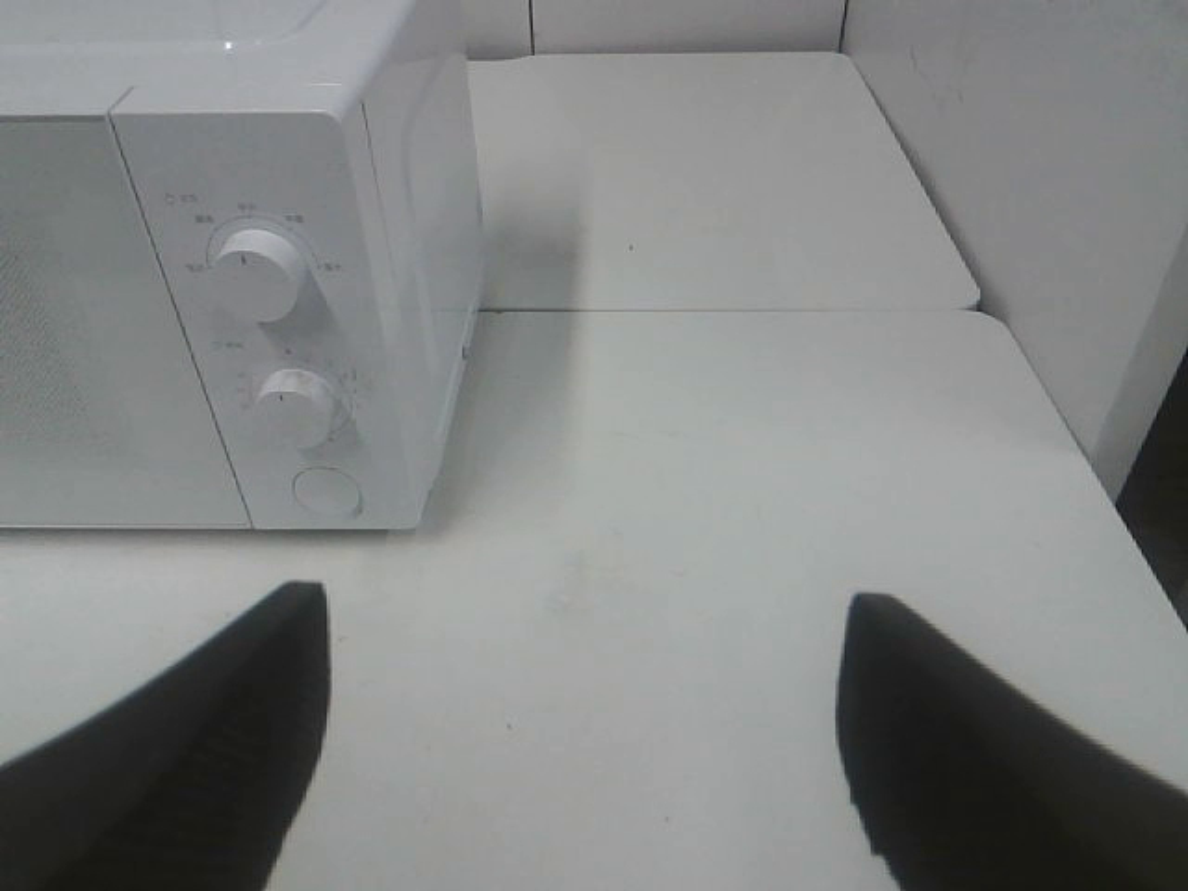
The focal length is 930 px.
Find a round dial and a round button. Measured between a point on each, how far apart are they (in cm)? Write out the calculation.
Round dial: pixel (299, 403), depth ~ 43.0 cm
Round button: pixel (323, 490), depth ~ 48.3 cm
Offset in the image plane ~ 4.5 cm
Depth offset = 48.3 - 43.0 = 5.3 cm
Total distance = sqrt(offset in the image plane**2 + depth offset**2) = sqrt(4.5**2 + 5.3**2) = 7.0 cm
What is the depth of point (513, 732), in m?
0.41
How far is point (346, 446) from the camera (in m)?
0.46
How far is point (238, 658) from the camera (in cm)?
9.2
